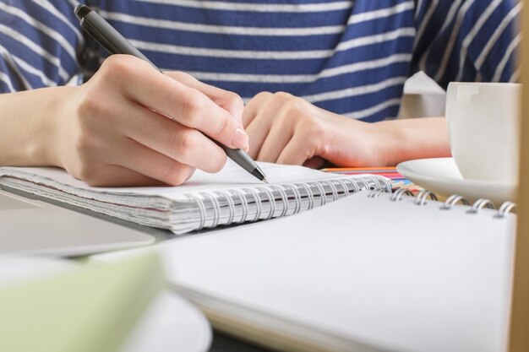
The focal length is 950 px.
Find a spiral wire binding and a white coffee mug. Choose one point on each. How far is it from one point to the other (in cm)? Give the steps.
Spiral wire binding: pixel (277, 196), depth ≈ 65.8 cm
White coffee mug: pixel (484, 130), depth ≈ 70.7 cm
Offset in the image plane ≈ 16.2 cm
Depth offset = 70.7 − 65.8 = 4.9 cm
Total distance = √(offset in the image plane² + depth offset²) = √(16.2² + 4.9²) = 16.9 cm
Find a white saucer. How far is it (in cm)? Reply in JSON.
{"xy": [454, 181], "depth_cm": 63.0}
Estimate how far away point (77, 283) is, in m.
0.420
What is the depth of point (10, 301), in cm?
41.1
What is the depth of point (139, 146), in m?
0.708
